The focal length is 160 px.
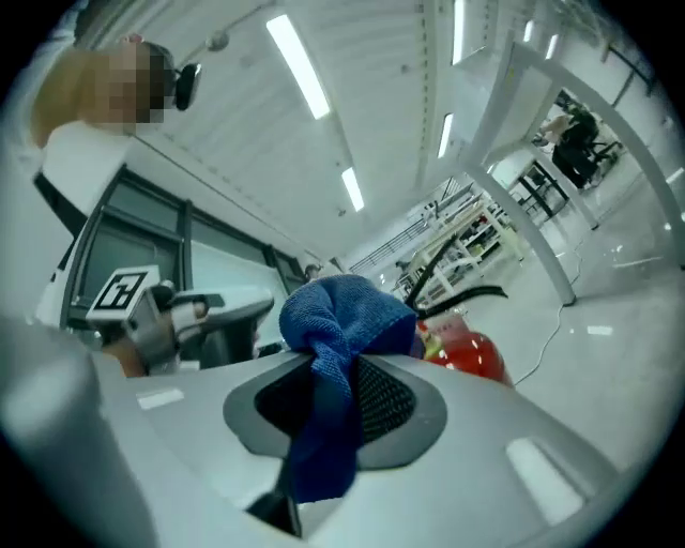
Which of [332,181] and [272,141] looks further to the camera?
[332,181]

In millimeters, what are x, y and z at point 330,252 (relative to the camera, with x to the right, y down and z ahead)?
(-304, -555, 4935)

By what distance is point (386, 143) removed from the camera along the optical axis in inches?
99.05

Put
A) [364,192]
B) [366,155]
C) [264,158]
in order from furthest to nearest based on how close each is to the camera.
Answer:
[364,192]
[366,155]
[264,158]

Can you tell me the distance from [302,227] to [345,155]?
1688 millimetres

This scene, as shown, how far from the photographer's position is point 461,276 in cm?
293.7

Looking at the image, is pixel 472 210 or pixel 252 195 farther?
pixel 252 195

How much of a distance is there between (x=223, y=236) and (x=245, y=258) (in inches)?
18.50

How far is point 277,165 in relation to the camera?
2012 mm

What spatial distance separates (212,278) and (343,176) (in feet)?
7.479

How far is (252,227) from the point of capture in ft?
7.958

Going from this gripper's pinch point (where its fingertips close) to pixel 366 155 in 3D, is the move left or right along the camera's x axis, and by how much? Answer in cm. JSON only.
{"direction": "right", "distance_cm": 49.0}

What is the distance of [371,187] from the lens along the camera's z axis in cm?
339.9

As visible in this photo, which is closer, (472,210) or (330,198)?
(472,210)

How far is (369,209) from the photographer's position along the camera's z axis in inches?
159.44

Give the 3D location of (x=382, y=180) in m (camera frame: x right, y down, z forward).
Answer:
(0.960, -2.029, 3.330)

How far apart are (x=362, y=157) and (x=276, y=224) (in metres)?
2.006

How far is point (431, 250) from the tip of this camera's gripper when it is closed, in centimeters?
162.7

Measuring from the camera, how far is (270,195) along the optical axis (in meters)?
2.370

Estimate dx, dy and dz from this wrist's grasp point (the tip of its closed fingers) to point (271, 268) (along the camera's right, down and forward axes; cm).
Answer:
(-119.3, -8.8, 260.0)

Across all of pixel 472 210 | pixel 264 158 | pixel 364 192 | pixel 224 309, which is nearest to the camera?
pixel 224 309

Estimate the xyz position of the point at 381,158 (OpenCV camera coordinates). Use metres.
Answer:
(0.818, -2.196, 2.786)

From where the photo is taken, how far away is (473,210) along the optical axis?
1318mm

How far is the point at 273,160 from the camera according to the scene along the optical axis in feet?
6.264

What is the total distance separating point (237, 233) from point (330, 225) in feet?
7.063

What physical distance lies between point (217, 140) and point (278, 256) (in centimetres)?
226.8
